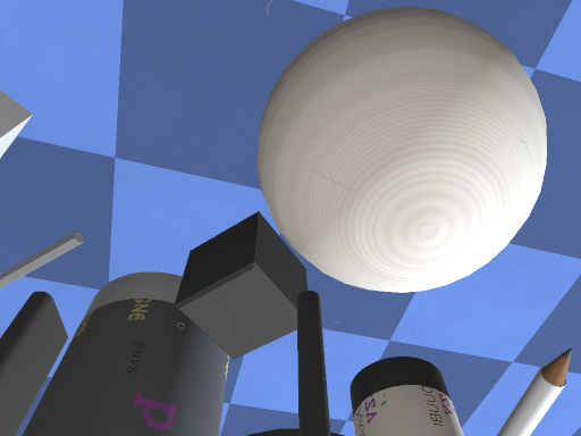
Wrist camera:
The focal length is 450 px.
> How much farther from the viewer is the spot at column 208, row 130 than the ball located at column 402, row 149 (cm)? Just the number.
6.4
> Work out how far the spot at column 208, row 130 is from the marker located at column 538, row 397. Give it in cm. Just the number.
18.5
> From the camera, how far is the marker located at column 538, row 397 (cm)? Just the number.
20.2
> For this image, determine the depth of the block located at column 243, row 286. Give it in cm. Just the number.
13.6
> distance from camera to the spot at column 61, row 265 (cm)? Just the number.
17.0
